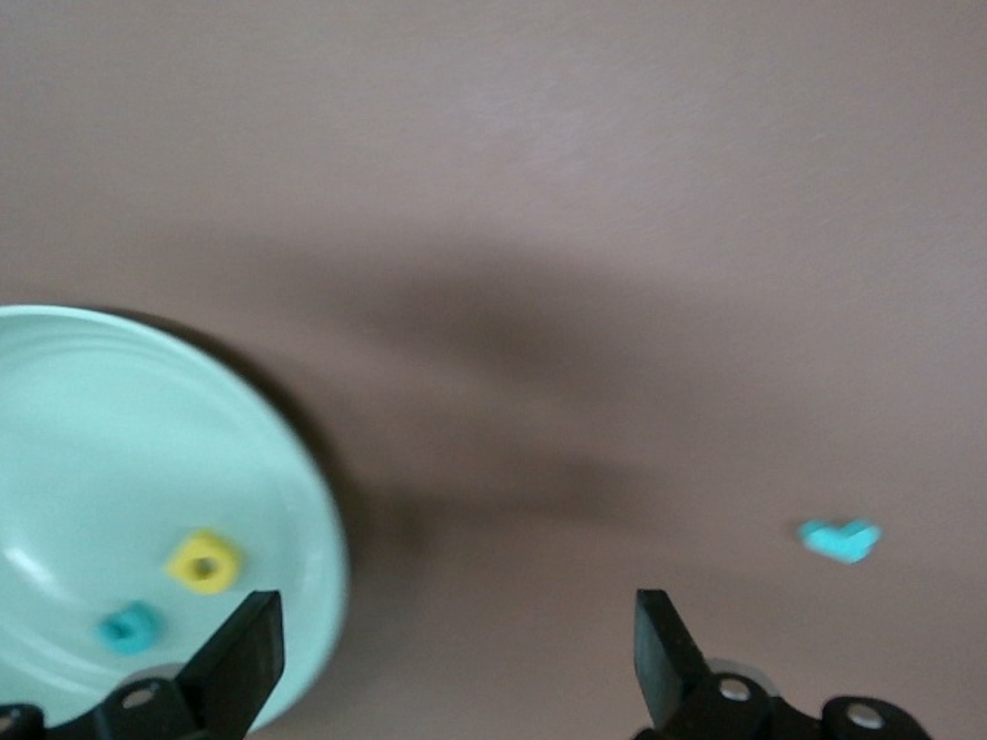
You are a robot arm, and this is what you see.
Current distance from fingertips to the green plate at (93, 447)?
About 17.6 centimeters straight-line.
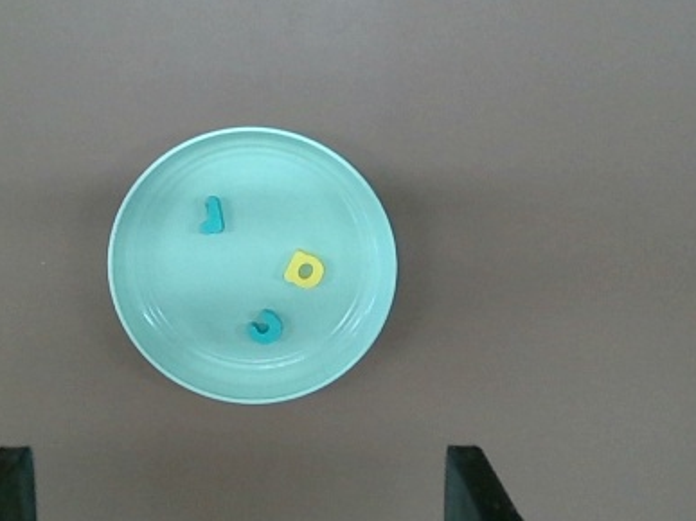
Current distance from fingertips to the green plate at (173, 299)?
About 34.4 centimeters straight-line.
